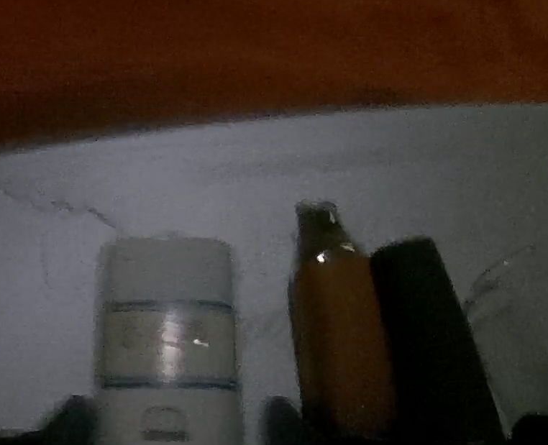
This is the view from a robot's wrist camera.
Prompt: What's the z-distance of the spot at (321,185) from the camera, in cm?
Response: 20.7 cm.

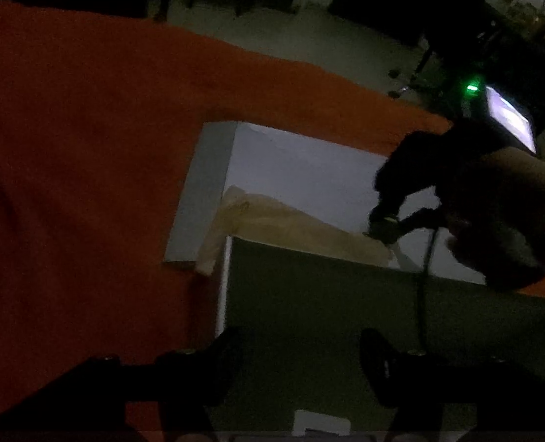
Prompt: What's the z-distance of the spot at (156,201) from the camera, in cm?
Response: 38.5 cm.

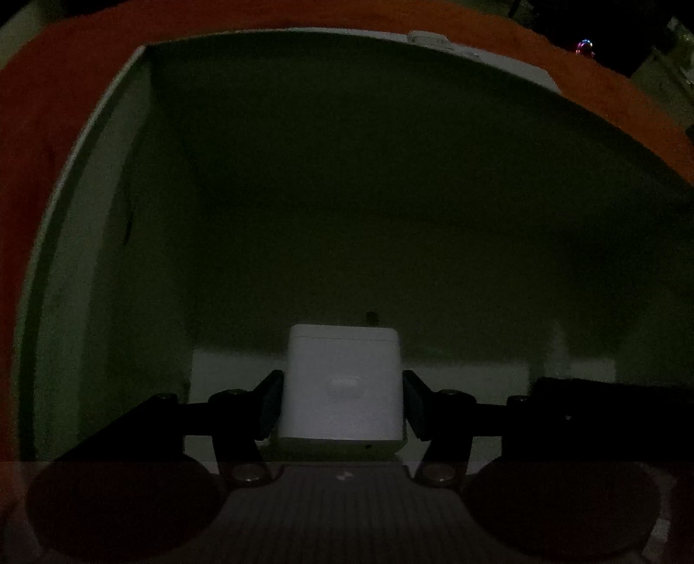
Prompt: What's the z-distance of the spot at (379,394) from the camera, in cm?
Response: 11.6 cm.

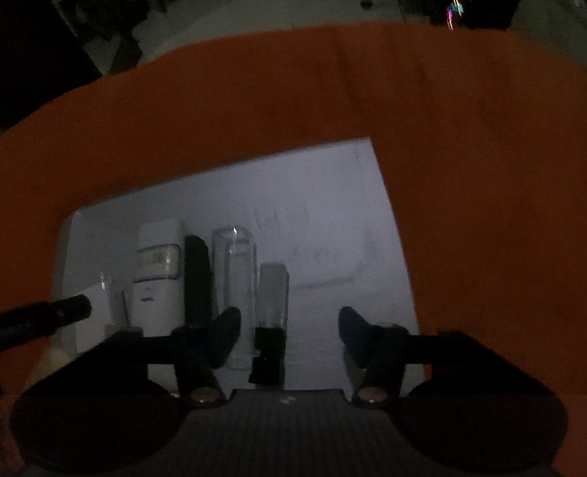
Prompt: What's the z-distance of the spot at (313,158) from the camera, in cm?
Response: 27.2 cm.

